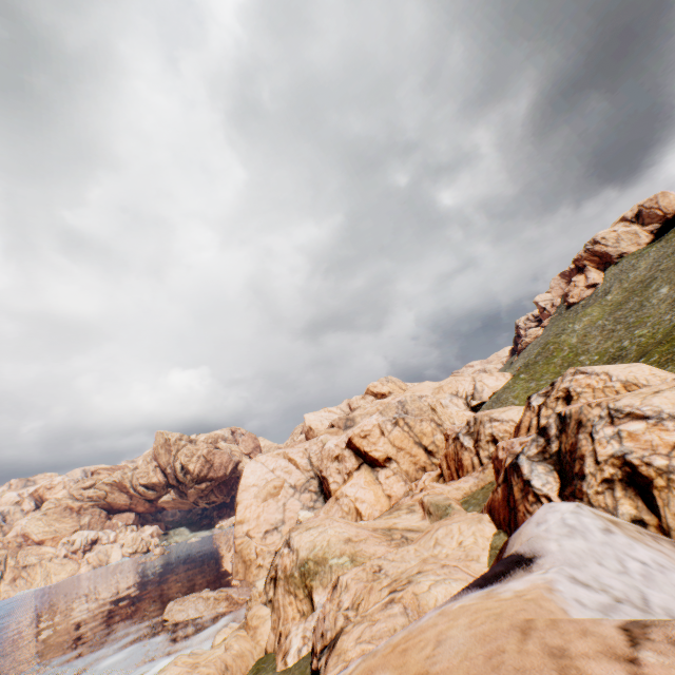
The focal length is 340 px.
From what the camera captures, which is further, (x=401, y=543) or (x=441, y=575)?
(x=401, y=543)

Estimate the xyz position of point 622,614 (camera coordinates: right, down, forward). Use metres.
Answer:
(2.83, 2.75, 3.35)

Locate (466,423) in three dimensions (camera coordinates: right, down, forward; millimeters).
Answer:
(18315, 12185, 47844)

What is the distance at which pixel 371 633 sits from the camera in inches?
506

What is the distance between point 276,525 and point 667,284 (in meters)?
86.6

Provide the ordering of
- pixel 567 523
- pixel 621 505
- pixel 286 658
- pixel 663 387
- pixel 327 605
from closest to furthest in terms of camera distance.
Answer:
pixel 567 523
pixel 621 505
pixel 663 387
pixel 327 605
pixel 286 658

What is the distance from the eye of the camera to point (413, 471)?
203ft

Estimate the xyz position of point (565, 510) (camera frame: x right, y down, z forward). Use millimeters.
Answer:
(3782, 2874, 5590)

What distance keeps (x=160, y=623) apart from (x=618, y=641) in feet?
201

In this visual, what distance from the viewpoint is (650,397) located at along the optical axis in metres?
14.2

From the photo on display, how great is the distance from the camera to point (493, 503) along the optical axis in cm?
2098

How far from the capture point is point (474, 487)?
3628 cm

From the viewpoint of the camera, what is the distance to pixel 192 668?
78.1 ft

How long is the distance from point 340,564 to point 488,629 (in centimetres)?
2492

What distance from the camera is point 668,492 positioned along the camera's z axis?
11820 millimetres

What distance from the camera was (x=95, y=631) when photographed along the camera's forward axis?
4912cm

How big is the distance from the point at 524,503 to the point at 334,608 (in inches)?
408

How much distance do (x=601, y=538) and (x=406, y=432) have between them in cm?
6271

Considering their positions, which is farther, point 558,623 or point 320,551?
point 320,551

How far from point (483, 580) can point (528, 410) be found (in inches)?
1243

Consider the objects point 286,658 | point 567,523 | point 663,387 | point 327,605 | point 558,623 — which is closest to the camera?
point 558,623

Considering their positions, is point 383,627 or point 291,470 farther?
point 291,470

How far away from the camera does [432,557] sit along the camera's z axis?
59.1 ft
